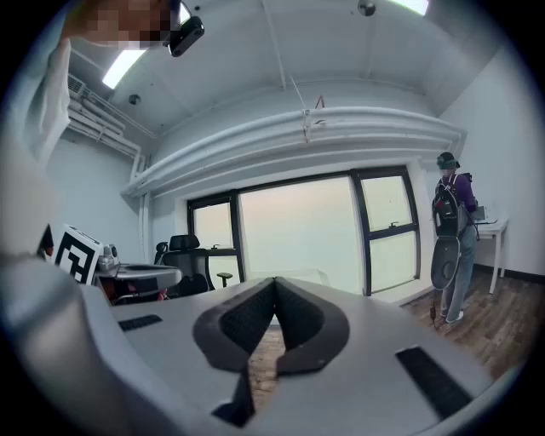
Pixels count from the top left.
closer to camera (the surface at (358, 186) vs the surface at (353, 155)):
the surface at (353, 155)
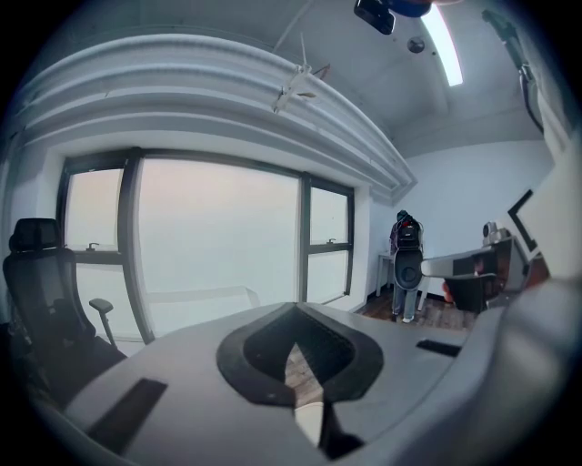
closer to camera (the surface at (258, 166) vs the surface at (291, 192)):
the surface at (258, 166)
